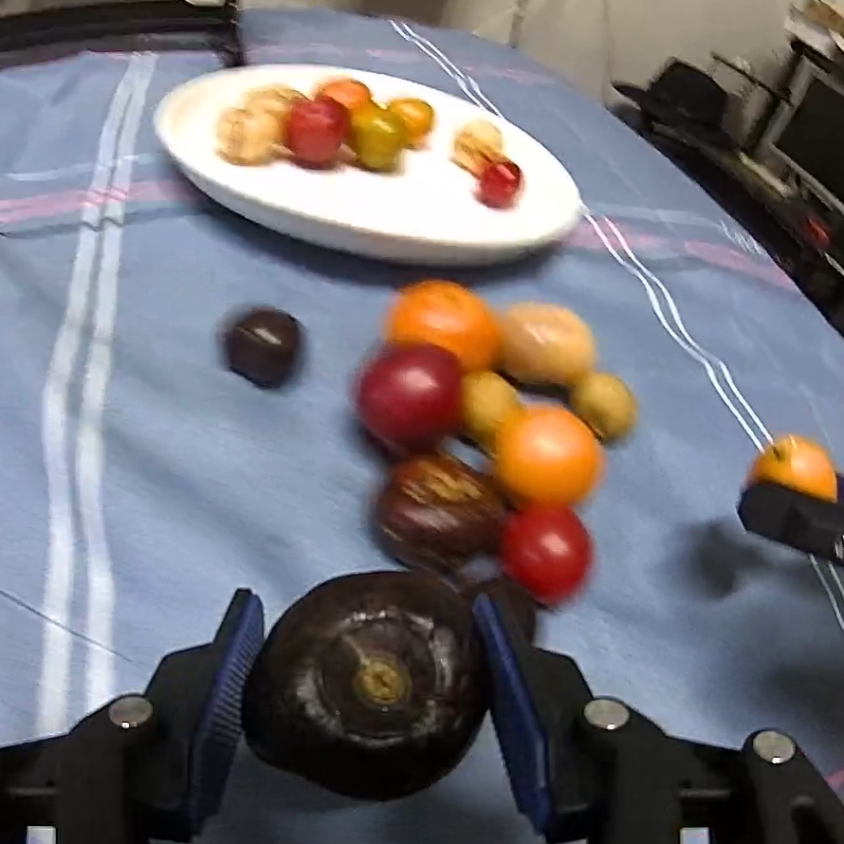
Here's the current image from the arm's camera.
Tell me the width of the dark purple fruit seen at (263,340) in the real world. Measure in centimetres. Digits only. 2.9
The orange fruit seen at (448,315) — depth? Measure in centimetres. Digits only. 21.2
